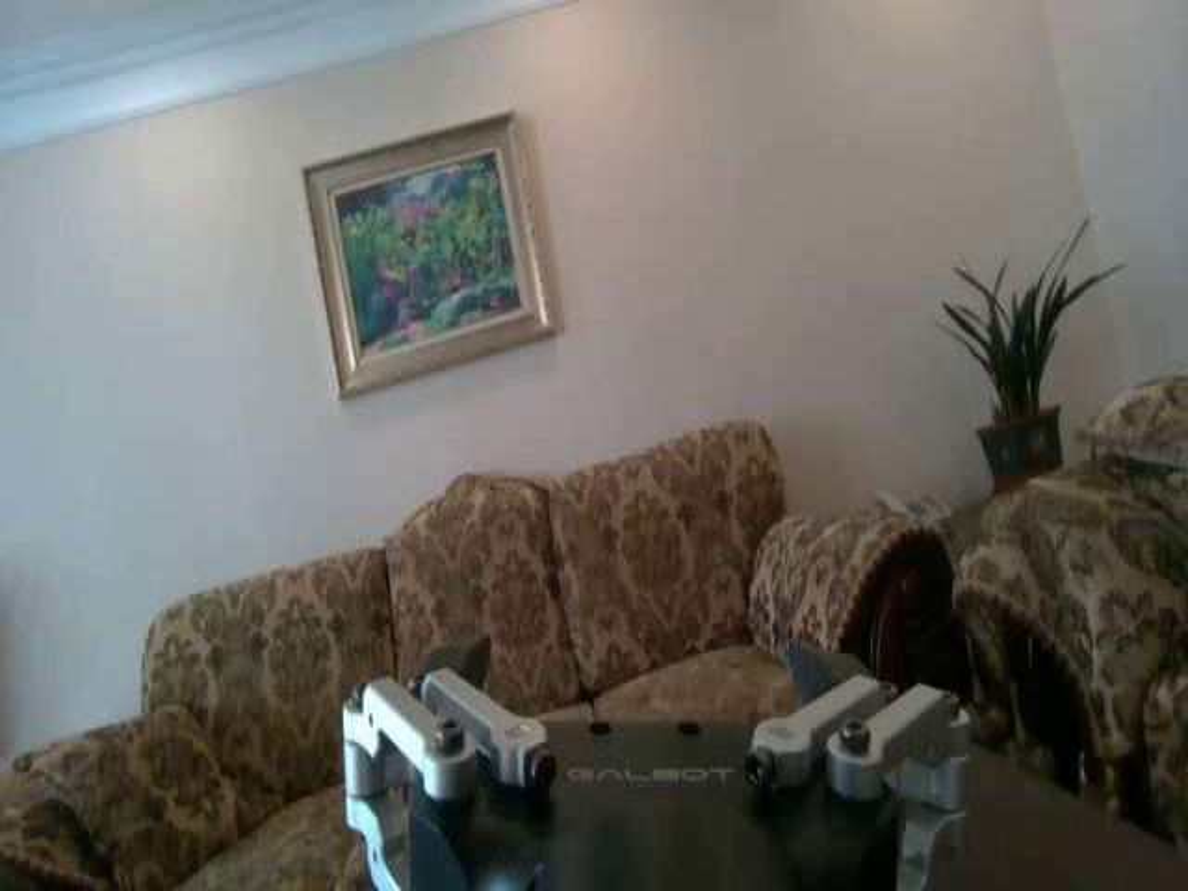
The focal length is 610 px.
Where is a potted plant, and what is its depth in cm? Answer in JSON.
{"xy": [1008, 338], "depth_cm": 223.0}
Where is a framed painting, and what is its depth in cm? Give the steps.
Pixel: (422, 221)
Edges: (323, 282), (535, 226)
Span in pixels = √((535 − 323)² + (282 − 226)²) = 219 px
Physical span ≈ 77.9 cm
Distance = focal length × physical span / span in pixels = 610 × 77.9 / 219 = 217.0 cm
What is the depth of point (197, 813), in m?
1.43
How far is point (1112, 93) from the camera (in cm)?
221.4
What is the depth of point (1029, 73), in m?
2.38
